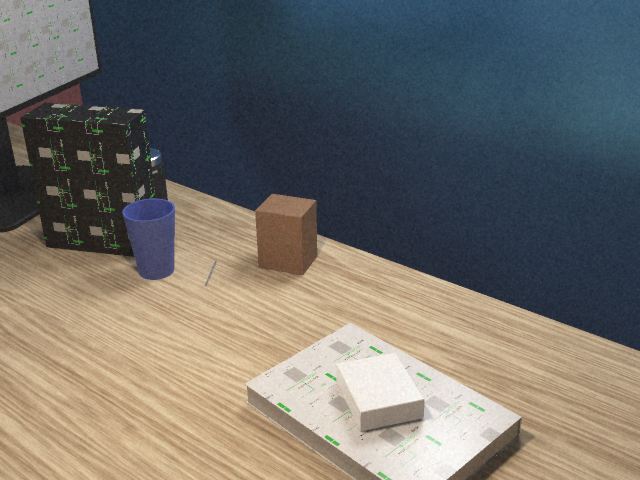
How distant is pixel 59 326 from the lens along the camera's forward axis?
3.464 ft

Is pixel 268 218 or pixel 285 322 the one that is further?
pixel 268 218

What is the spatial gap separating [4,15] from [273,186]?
664 mm

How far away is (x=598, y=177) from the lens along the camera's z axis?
1286 mm

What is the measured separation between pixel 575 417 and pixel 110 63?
4.843ft

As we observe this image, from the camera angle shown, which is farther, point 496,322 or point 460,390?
point 496,322

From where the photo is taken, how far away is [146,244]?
44.12 inches

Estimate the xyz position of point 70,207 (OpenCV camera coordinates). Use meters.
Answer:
(-0.367, -0.048, 1.198)

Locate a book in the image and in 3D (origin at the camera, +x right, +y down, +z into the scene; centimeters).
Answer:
[390,450], at (7.0, 20.9, 80.7)

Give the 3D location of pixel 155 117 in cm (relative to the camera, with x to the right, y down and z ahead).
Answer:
(-39.2, -29.2, 194.1)

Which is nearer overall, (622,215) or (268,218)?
(268,218)

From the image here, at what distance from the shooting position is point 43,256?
4.004 ft

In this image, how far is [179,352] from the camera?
3.287ft

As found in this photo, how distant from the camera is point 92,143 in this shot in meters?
1.138

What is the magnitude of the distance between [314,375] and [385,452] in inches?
5.62

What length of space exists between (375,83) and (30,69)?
1.978ft

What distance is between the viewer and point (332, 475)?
81.5 centimetres

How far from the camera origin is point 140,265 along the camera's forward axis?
3.765ft
